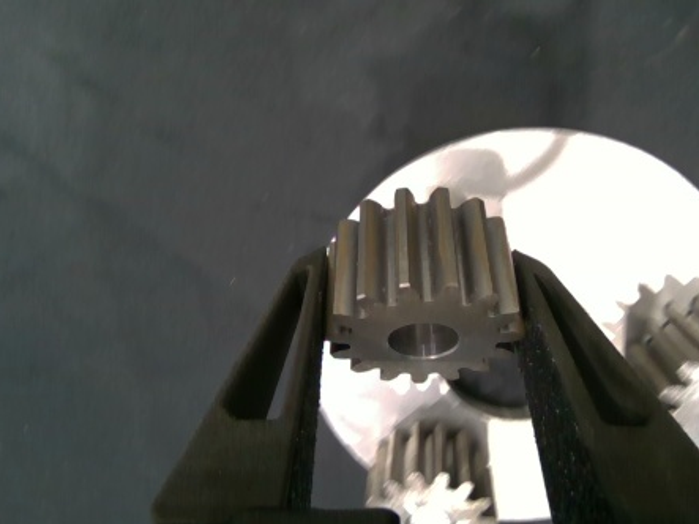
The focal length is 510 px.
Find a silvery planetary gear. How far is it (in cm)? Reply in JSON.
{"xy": [425, 314], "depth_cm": 10.4}
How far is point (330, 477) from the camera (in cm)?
19.5
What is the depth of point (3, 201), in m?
0.17
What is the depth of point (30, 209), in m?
0.17
